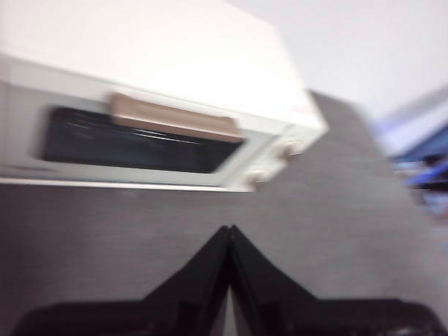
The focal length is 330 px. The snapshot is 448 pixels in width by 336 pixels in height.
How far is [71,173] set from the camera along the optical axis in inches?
14.80

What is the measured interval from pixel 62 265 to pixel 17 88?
0.199 m

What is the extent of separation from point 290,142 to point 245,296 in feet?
1.203

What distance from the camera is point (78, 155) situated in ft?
1.151

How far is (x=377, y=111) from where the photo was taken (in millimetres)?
1088

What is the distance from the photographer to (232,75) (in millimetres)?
369

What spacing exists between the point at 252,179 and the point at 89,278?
26.7 cm

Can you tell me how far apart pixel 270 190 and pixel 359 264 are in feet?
0.798

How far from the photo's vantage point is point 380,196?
90.2 centimetres

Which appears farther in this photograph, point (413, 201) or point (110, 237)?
point (413, 201)

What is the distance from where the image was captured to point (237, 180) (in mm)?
513

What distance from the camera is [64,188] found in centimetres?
40.7

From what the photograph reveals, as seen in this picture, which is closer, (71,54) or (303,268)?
(71,54)

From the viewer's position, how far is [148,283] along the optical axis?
404 millimetres

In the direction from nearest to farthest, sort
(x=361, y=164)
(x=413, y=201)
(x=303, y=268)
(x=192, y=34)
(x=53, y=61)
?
(x=53, y=61) < (x=192, y=34) < (x=303, y=268) < (x=361, y=164) < (x=413, y=201)

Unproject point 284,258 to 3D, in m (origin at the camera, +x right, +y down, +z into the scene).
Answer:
(0.104, 0.155, 0.566)

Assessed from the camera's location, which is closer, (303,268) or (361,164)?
(303,268)

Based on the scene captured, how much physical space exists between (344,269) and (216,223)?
296mm

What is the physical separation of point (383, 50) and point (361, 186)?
358 mm

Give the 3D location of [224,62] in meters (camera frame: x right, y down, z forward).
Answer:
(0.001, -0.118, 0.372)

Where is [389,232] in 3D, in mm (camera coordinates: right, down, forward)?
(411, 160, 820)

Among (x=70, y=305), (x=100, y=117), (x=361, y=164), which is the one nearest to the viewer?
(x=70, y=305)

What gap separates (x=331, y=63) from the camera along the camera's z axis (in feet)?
2.790
